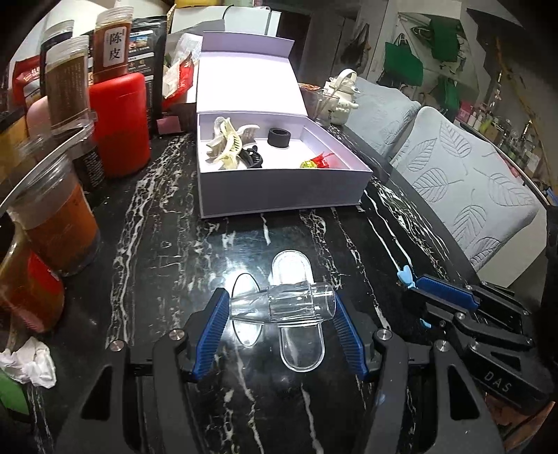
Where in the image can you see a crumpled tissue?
(29, 363)

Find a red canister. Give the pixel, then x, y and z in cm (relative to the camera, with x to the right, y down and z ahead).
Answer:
[120,122], at (-21.1, -15.2, 19.8)

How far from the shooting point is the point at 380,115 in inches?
27.53

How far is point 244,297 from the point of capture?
0.361 ft

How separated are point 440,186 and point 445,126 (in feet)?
0.62

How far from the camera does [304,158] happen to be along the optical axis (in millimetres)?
368

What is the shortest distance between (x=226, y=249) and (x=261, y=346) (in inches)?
3.93

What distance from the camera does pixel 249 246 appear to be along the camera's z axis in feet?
0.70

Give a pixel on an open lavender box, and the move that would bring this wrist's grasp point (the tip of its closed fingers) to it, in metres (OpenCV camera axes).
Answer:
(279,188), offset (0.002, -0.087, 0.103)

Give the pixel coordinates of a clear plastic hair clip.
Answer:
[296,300]

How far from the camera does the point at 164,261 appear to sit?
0.18 meters

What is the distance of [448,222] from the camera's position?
402 millimetres

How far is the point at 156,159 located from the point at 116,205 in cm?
12.4

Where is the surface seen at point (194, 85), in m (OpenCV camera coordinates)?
(-0.168, -0.303, 0.327)

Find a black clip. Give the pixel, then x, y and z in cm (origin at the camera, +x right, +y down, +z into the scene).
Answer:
[253, 159], at (-3.7, -11.4, 30.0)

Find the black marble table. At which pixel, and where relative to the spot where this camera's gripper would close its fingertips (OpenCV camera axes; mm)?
(167, 244), offset (-111, -26, 65)

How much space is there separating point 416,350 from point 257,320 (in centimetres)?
7.8

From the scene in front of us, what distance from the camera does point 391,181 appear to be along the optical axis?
1.295 ft

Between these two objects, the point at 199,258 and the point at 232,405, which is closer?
the point at 232,405

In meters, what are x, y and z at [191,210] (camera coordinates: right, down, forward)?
(-0.101, -0.031, 0.234)

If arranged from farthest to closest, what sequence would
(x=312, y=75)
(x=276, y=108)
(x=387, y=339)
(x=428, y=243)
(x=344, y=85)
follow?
1. (x=312, y=75)
2. (x=344, y=85)
3. (x=276, y=108)
4. (x=428, y=243)
5. (x=387, y=339)

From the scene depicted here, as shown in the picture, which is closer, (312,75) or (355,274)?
(355,274)

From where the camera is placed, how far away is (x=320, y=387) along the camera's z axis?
131mm
